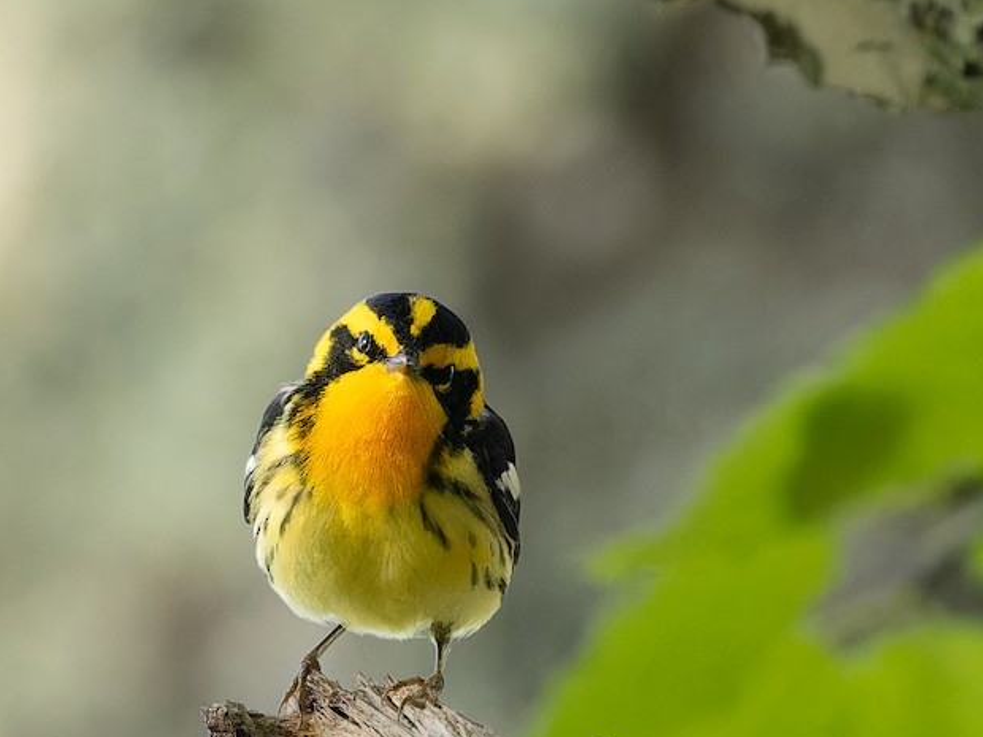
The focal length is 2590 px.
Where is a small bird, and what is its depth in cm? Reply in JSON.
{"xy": [386, 484], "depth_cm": 55.1}
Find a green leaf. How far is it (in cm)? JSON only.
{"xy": [928, 392], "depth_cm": 43.9}
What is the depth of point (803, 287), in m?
0.684
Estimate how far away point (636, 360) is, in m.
0.691
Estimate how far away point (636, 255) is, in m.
0.704
